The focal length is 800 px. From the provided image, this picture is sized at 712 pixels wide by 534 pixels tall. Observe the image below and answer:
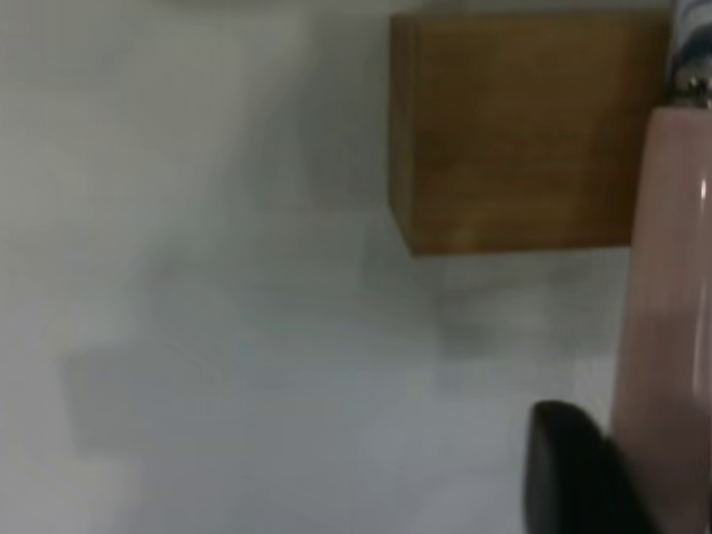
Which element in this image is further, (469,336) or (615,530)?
(469,336)

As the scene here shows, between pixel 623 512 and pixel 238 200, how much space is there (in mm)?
81

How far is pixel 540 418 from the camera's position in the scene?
12.1cm

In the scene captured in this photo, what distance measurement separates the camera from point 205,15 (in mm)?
130

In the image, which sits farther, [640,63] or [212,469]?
[212,469]

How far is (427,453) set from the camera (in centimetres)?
15.9

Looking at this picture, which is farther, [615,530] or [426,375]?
[426,375]

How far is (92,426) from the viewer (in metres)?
0.151

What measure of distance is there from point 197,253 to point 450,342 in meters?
0.050

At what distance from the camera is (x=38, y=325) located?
0.472ft

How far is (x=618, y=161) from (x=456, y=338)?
0.171 ft

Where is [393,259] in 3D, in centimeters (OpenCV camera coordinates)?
(0.7, -0.1, 14.6)

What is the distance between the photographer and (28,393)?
14.8 cm

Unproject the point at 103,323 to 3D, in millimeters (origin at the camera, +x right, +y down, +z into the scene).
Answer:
(-46, 10, 145)

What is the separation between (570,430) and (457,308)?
4.2 cm

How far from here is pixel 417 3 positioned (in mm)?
134

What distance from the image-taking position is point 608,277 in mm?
151
